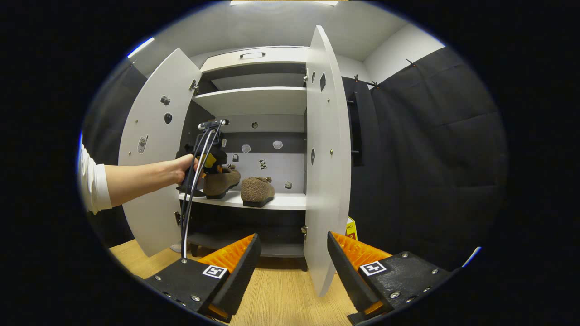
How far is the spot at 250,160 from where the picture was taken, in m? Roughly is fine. 0.72 m.
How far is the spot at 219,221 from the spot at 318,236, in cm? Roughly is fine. 57 cm.
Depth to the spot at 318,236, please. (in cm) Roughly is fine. 25 cm.
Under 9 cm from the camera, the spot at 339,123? Nope.
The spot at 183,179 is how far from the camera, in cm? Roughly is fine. 26 cm.
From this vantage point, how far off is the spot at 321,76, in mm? 238 mm.
